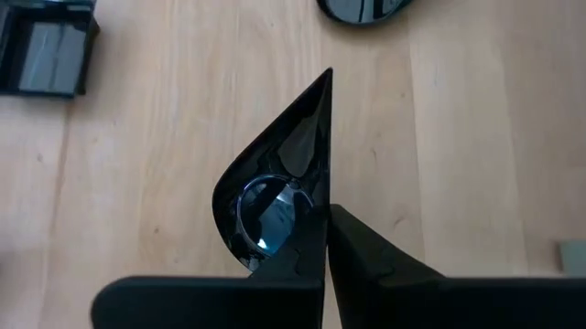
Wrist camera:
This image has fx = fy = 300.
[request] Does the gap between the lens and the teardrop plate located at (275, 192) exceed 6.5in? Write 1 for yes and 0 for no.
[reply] 0
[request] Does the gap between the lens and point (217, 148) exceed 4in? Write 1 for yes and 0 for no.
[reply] 1
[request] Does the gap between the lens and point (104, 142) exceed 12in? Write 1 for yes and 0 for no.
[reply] 0
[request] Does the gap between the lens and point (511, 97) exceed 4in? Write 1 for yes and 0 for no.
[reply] 1
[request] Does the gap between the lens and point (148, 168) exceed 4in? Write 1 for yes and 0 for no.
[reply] 1
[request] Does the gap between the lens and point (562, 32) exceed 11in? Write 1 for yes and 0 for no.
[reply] 0
